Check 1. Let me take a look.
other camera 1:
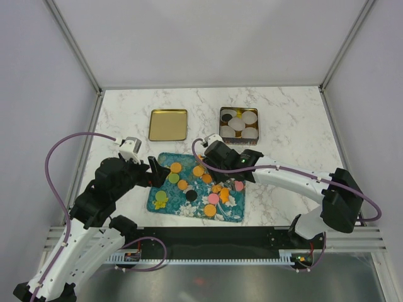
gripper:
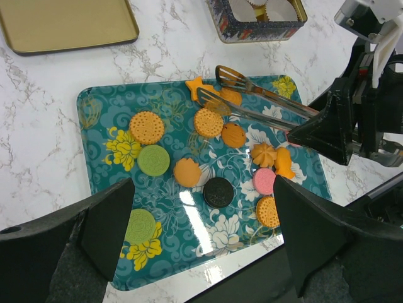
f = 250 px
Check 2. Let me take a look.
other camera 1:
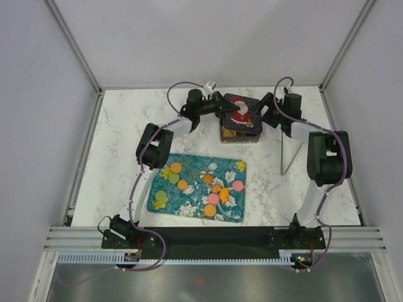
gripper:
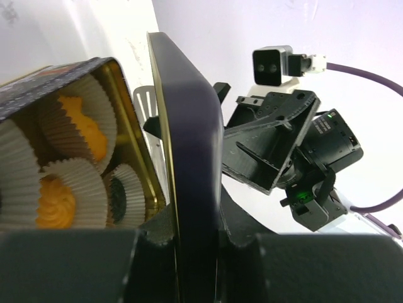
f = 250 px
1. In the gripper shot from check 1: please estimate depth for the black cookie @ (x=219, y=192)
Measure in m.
0.359 m.
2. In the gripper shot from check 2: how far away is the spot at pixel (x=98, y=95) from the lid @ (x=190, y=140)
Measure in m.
0.175 m.
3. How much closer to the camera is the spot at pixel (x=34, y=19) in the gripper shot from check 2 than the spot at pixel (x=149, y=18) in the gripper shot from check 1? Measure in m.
0.220 m.
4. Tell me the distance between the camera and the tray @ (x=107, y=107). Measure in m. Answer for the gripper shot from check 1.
0.344 m.
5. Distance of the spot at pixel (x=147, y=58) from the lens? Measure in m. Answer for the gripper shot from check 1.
0.388 m.
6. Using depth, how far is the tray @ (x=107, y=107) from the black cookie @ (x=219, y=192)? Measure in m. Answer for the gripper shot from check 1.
0.199 m.
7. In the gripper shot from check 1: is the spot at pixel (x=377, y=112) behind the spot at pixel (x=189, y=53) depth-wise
No.
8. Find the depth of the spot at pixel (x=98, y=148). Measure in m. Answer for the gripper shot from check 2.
0.208 m.
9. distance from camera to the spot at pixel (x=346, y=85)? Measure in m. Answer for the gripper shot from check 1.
0.208 m.
